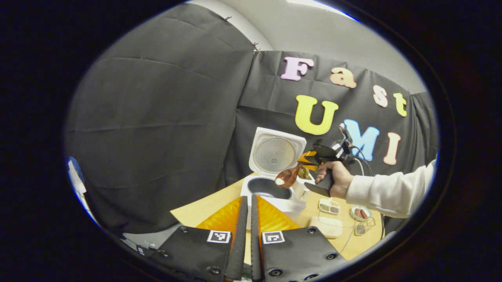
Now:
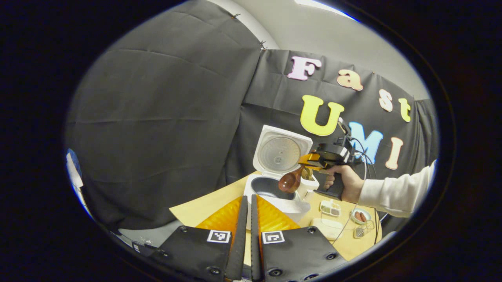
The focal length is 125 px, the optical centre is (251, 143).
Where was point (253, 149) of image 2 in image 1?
[249, 151]
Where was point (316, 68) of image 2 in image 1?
[308, 67]
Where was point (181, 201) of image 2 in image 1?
[182, 204]
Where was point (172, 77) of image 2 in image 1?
[167, 84]
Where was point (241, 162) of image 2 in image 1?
[239, 164]
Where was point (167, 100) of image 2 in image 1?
[163, 107]
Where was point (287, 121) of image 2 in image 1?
[282, 122]
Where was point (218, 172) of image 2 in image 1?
[217, 175]
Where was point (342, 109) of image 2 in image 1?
[336, 107]
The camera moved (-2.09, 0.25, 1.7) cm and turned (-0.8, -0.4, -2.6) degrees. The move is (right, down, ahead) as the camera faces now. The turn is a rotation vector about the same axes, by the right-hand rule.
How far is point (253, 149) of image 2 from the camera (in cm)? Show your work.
Same point in image 1: (249, 151)
Lens distortion: small
Corrected for the turn = (249, 151) rotated by (0.8, 0.4, 2.6) degrees = (250, 149)
Shift in x = 250 − 253 = -3 px, too small to triangulate
Estimated depth ≈ 111.0 cm
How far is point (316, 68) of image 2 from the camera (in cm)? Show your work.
Same point in image 1: (308, 67)
Lens distortion: too large to triangulate
Estimated depth ≈ 85.1 cm
